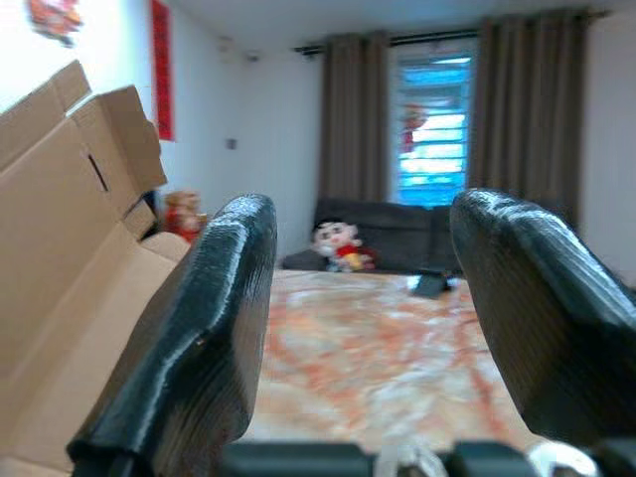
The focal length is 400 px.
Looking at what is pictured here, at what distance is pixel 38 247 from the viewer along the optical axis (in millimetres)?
229

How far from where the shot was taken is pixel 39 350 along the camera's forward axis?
0.224 meters

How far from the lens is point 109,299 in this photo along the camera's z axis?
28.5 centimetres

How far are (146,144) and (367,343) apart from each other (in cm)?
45.0

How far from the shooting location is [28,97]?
0.722 ft

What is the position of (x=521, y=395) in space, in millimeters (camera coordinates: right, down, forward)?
(36, 28, 71)

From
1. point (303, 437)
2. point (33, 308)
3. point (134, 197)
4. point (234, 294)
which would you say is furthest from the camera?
point (303, 437)

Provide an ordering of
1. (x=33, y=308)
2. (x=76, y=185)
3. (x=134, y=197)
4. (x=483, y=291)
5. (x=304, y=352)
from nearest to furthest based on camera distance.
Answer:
(x=483, y=291)
(x=33, y=308)
(x=76, y=185)
(x=134, y=197)
(x=304, y=352)

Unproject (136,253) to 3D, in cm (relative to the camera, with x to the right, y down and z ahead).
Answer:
(-14.4, 1.4, 32.2)

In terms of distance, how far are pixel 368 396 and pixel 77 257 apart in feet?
1.156

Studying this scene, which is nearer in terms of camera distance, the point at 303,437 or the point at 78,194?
the point at 78,194

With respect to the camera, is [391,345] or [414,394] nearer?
[414,394]

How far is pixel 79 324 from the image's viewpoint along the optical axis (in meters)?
0.255

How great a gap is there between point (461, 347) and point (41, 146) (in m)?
0.590

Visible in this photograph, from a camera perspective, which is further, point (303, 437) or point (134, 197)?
point (303, 437)

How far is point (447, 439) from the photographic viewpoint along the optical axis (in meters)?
0.391

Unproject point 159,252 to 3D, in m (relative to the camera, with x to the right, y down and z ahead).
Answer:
(-0.135, 0.014, 0.347)

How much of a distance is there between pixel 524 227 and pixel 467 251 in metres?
0.022

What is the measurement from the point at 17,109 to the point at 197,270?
0.717 ft

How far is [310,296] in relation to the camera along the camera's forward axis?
0.914 m

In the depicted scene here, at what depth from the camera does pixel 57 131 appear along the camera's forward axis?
9.49 inches

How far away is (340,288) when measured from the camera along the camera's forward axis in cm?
98.2
